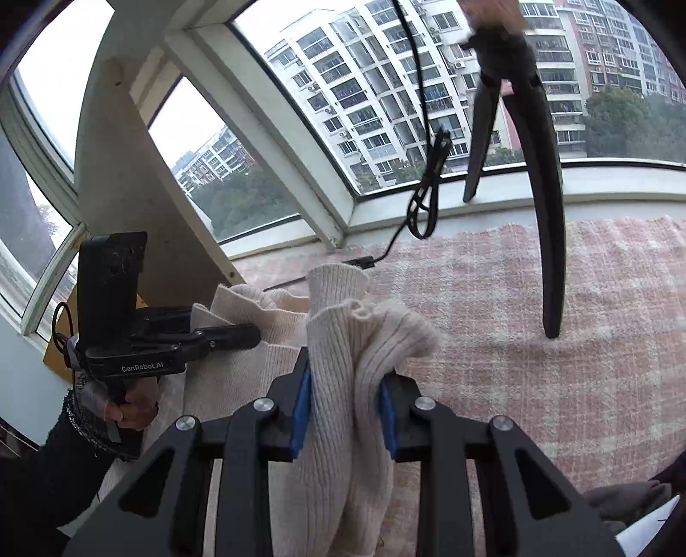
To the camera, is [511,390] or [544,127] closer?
[544,127]

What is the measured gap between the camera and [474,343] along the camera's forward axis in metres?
0.17

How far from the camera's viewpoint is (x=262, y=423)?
0.07m

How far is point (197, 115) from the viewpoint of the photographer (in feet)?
0.83

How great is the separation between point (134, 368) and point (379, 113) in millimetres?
299

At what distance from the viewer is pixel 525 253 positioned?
0.18 m

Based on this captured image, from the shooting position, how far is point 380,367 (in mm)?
99

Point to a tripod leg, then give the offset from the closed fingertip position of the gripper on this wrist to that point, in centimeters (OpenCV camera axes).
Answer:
(545,206), offset (9.6, -7.5, -3.2)

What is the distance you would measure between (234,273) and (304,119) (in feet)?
0.61

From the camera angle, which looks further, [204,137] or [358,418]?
[204,137]

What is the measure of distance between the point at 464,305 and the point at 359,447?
5.35 inches

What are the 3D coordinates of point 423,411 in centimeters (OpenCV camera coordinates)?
(2.5, 4.1, 7.6)

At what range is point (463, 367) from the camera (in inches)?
6.34

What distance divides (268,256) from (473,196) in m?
0.30

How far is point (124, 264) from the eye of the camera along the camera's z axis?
155 mm

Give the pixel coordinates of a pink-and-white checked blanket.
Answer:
[558, 343]

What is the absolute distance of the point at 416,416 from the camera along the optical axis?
76 mm

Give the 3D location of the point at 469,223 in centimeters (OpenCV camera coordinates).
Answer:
(12.0, -6.0, 23.4)
